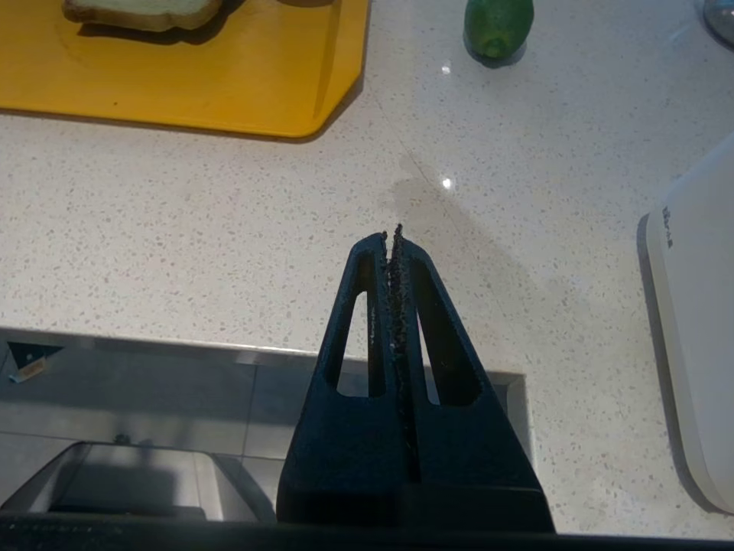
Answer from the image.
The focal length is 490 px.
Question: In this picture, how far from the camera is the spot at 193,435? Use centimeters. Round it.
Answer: roughly 108 cm

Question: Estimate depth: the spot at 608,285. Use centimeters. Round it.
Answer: roughly 39 cm

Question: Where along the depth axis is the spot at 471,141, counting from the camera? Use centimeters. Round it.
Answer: roughly 44 cm

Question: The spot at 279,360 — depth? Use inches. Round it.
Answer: roughly 14 in

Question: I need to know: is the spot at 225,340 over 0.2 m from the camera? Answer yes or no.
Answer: yes

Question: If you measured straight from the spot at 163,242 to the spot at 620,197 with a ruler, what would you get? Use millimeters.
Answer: roughly 380 mm

